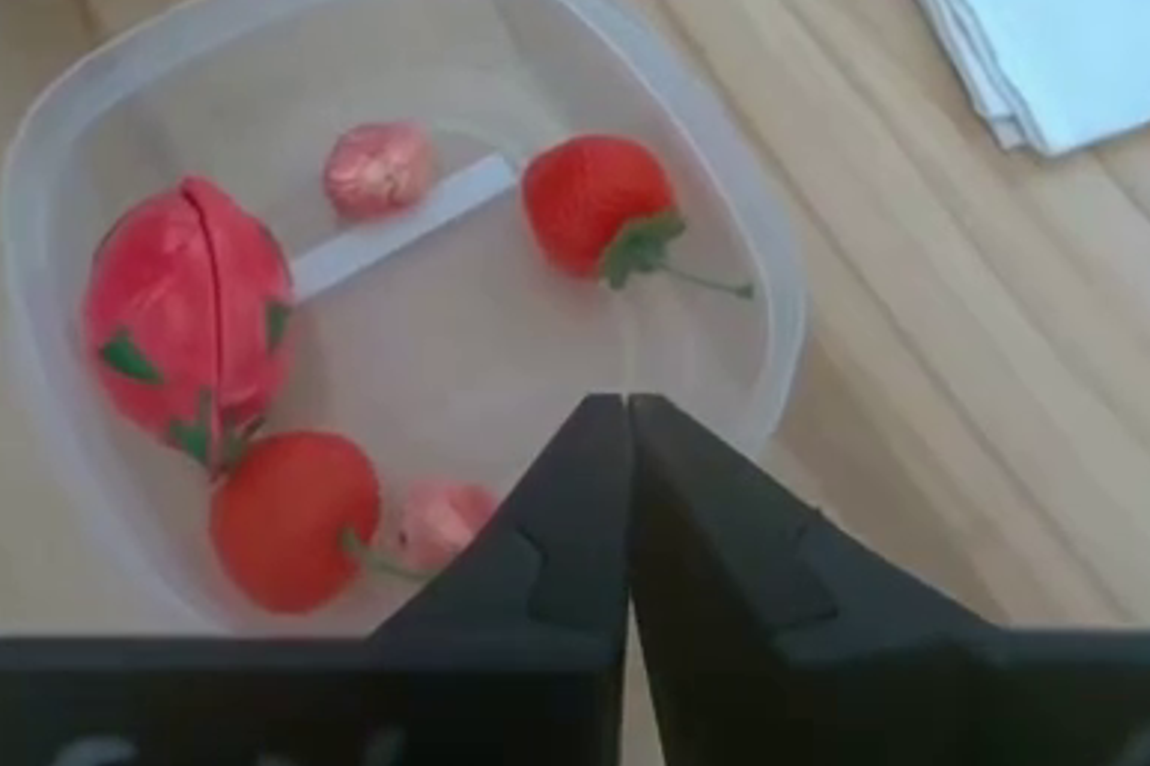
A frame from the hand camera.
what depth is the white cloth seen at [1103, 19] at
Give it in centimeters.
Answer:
Approximately 31.4 cm
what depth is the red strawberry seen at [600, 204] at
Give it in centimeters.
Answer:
Approximately 24.3 cm
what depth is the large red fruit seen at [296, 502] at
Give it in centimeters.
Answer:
Approximately 20.8 cm
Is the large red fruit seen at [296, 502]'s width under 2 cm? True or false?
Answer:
False
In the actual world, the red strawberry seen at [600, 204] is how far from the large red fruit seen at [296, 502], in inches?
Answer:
Approximately 4.0 in
